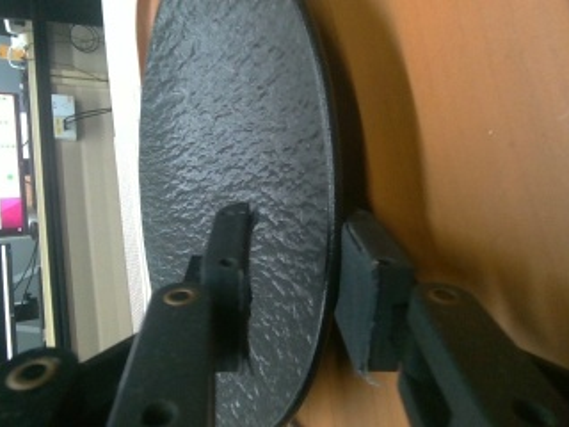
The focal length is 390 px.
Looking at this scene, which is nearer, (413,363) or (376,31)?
(413,363)

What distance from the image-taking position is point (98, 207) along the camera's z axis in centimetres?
143.1

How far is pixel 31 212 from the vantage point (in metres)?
1.568

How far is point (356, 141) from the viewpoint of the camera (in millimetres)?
100

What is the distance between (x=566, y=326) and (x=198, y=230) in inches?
6.60

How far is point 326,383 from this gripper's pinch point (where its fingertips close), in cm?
5.1

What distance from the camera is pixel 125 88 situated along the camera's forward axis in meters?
0.409

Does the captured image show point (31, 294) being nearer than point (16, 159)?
No

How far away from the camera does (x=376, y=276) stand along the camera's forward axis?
7.6 cm

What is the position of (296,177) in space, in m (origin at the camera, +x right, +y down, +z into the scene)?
(0.003, -0.011, 0.123)

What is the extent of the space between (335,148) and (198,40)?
0.463 feet

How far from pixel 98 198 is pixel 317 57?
152.2 centimetres

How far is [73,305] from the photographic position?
1323mm

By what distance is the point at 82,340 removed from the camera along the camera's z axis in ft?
4.310

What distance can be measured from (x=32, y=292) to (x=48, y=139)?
102.6cm

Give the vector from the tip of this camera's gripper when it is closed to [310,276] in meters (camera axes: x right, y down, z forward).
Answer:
(0.007, 0.011, -0.005)

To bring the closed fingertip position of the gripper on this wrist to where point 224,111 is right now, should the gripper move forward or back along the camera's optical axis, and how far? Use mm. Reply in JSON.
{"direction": "forward", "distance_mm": 67}

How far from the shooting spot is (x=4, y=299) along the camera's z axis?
1.506 m

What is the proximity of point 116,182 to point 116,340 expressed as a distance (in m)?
0.605

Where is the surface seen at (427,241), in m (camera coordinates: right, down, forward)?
(0.037, 0.007, 0.104)

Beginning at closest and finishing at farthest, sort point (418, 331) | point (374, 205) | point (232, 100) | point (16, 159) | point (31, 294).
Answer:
1. point (418, 331)
2. point (374, 205)
3. point (232, 100)
4. point (16, 159)
5. point (31, 294)

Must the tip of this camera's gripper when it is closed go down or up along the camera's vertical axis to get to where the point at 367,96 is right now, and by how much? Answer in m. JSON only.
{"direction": "up", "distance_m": 0.041}

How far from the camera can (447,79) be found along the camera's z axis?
9.5 centimetres

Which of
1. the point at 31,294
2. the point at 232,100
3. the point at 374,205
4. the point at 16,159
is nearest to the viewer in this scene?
the point at 374,205

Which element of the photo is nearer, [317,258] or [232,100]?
[317,258]

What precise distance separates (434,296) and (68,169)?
1.581 m

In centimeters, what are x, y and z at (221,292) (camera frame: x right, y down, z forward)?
(-1.3, 1.6, 7.8)
